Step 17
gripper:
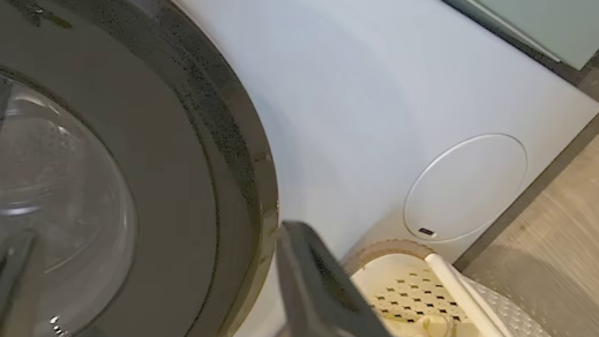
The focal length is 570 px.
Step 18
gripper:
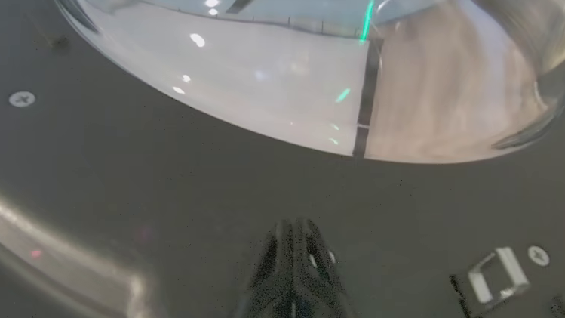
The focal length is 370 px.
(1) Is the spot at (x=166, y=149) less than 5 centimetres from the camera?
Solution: No.
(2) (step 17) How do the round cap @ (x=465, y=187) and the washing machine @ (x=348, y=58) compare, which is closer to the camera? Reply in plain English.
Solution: When the round cap @ (x=465, y=187) and the washing machine @ (x=348, y=58) are compared by distance to the camera, the closer is the washing machine.
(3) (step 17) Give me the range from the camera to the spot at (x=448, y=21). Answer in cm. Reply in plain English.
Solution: The distance from the camera to the spot at (x=448, y=21) is 40.4 centimetres.
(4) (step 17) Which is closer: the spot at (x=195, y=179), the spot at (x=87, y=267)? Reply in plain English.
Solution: Between the spot at (x=87, y=267) and the spot at (x=195, y=179), the nearer to the camera turns out to be the spot at (x=195, y=179).
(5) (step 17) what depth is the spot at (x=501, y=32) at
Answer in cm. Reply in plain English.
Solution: The camera is separated from the spot at (x=501, y=32) by 43.2 centimetres.
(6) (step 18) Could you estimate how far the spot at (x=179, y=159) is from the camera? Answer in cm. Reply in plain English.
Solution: From where the picture was taken, the spot at (x=179, y=159) is about 11.8 centimetres away.
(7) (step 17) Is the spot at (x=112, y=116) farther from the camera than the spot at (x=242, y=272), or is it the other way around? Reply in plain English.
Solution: Between the spot at (x=112, y=116) and the spot at (x=242, y=272), the more distant from the lens is the spot at (x=242, y=272).
